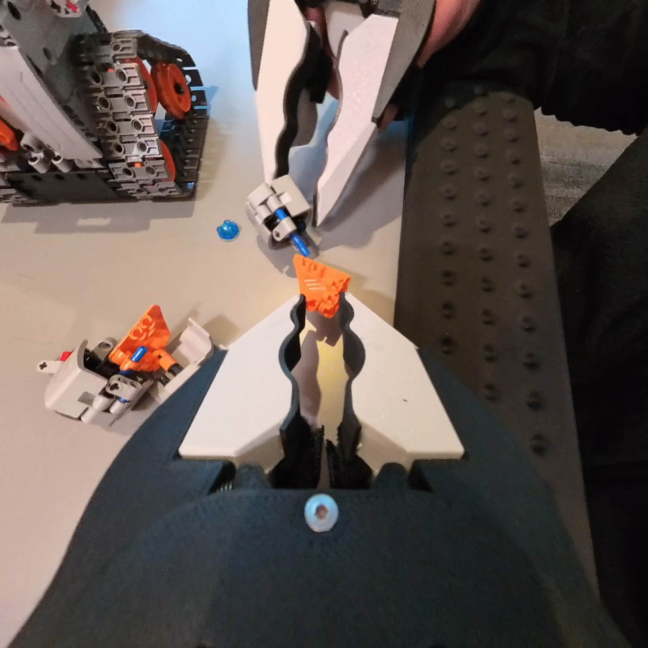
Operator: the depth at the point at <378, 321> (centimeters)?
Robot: 10.9 cm
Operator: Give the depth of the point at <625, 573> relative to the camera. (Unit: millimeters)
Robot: 116 mm
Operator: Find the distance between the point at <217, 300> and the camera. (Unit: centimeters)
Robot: 19.1 cm
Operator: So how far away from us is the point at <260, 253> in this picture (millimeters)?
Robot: 202 mm
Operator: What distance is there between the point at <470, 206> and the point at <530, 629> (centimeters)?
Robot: 20.4 cm
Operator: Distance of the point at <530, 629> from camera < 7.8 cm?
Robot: Yes
